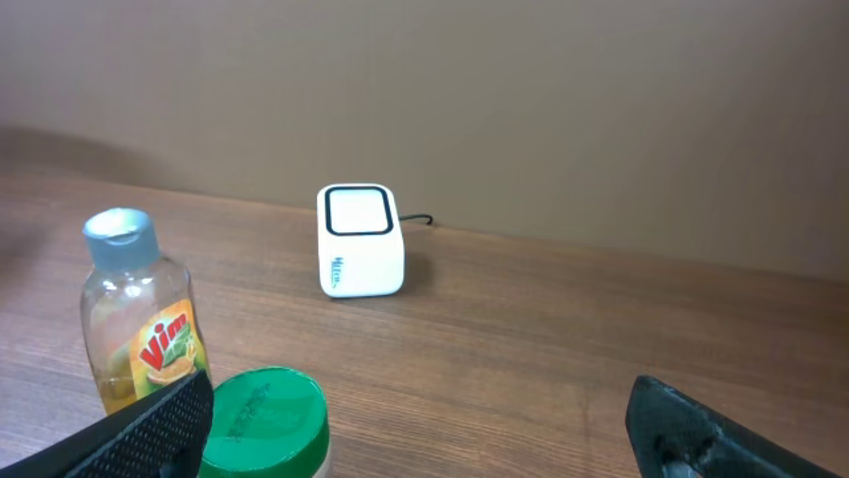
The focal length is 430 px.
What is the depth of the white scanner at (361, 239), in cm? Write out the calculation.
True span ≈ 8.5 cm
Edges: (319, 241), (401, 238)
Apparent span = √((401 − 319)² + (241 − 238)²) = 82 px
Distance from the camera = focal length × true span ÷ apparent span = 430 × 8.5 ÷ 82 = 44.6 cm
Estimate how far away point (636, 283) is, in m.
0.525
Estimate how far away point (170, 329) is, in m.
0.242
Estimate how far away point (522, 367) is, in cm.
37.8
